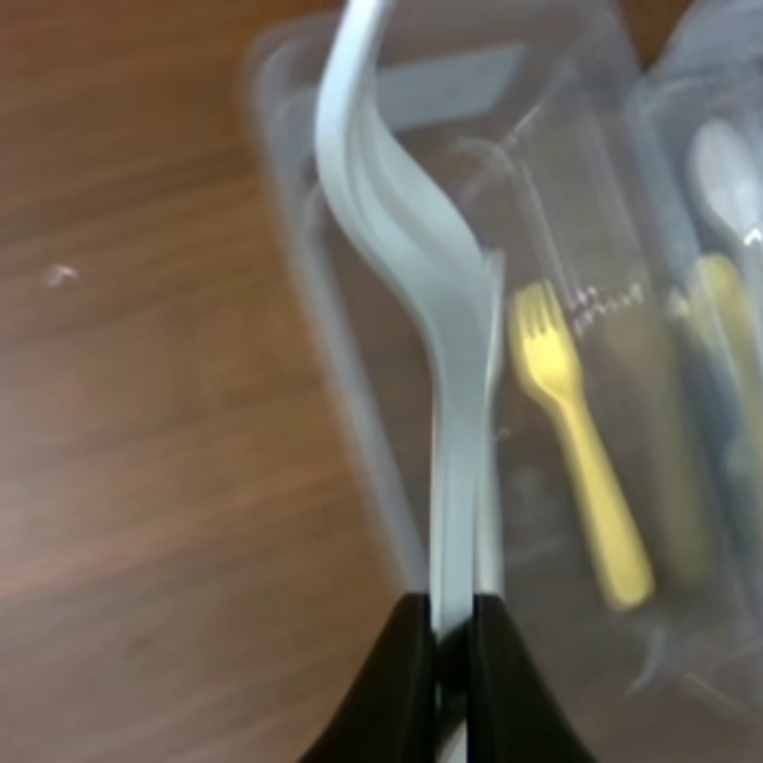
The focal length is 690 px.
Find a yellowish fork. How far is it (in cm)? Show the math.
Pixel: (543, 342)
Endpoints: (521, 291), (631, 608)
Apparent size = √((631 - 521)² + (608 - 291)²) = 336 px
Physical size ≈ 16.2 cm
Depth = focal length × physical size / apparent size = 690 × 16.2 / 336 = 33.3 cm
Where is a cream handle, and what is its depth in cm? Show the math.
Pixel: (609, 522)
Endpoints: (571, 401), (634, 605)
Apparent size = √((634 - 571)² + (605 - 401)²) = 214 px
Physical size ≈ 10.4 cm
Depth = focal length × physical size / apparent size = 690 × 10.4 / 214 = 33.5 cm
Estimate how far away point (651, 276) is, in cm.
34.8
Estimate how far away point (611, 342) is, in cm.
34.2
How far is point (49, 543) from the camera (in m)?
0.282
